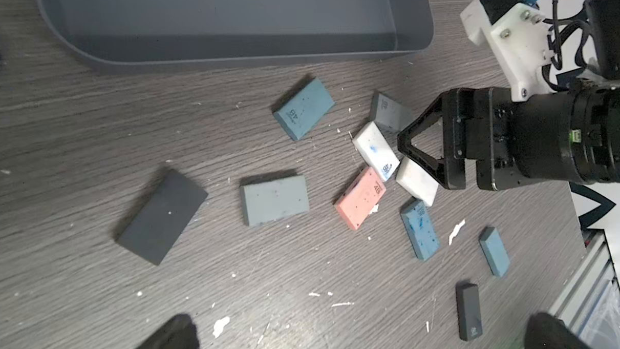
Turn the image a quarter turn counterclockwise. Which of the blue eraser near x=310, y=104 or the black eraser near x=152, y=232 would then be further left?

the blue eraser

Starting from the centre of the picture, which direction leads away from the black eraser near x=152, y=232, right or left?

right

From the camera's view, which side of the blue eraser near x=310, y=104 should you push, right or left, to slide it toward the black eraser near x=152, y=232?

right

